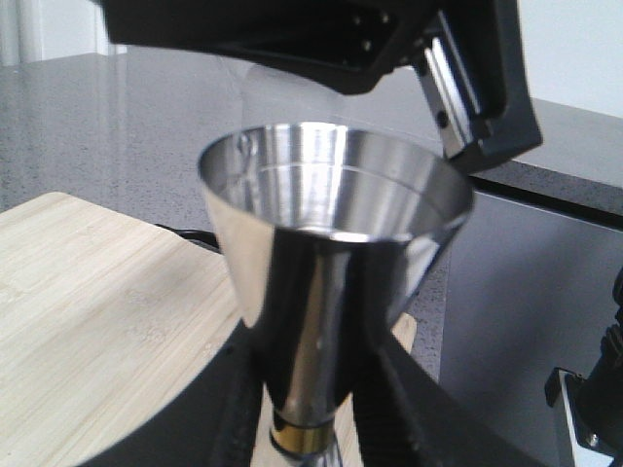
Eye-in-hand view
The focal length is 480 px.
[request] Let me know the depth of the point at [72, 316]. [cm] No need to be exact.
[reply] 25cm
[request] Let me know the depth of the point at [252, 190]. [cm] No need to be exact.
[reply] 10cm
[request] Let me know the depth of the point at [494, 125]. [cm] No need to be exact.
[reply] 11cm
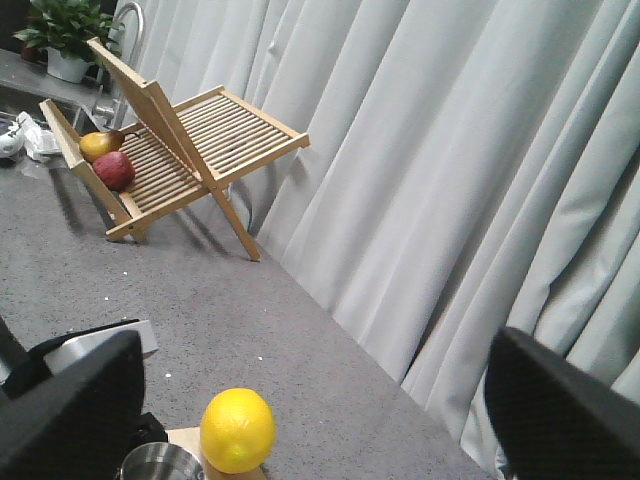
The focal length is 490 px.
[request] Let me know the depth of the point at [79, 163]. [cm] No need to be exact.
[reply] 74cm
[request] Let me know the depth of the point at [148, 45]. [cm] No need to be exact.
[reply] 167cm
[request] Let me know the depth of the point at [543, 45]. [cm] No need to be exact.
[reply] 66cm
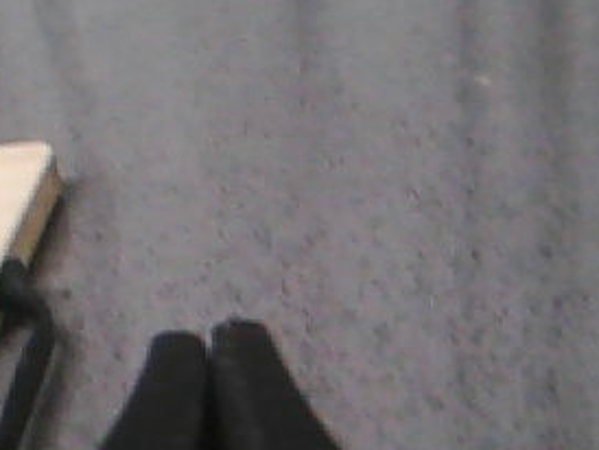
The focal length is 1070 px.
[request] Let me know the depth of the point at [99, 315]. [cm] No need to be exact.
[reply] 32cm
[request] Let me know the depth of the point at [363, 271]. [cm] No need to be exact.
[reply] 33cm
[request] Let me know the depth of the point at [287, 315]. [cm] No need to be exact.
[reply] 31cm
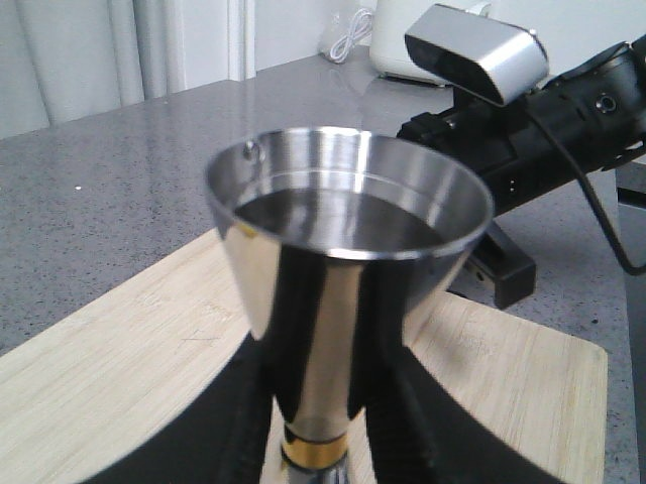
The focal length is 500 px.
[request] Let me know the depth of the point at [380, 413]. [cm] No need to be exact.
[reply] 10cm
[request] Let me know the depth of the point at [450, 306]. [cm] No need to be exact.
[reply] 33cm
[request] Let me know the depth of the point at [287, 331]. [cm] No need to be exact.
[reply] 7cm
